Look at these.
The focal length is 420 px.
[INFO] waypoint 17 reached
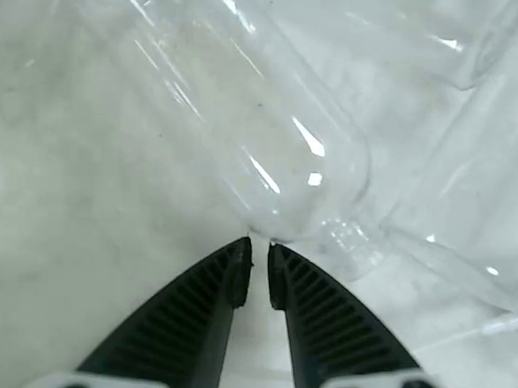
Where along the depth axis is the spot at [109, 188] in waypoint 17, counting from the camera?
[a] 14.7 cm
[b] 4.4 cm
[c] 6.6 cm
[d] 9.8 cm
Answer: [a] 14.7 cm
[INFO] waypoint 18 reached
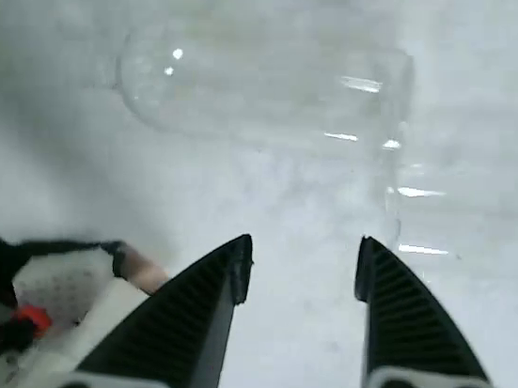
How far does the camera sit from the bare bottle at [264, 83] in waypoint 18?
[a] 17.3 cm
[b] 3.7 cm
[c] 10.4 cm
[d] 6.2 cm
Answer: [a] 17.3 cm
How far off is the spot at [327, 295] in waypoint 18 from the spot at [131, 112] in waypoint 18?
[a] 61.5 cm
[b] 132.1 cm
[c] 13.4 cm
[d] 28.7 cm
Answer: [c] 13.4 cm
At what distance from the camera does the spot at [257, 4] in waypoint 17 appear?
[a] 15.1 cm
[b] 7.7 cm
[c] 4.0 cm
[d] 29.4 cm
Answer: [a] 15.1 cm
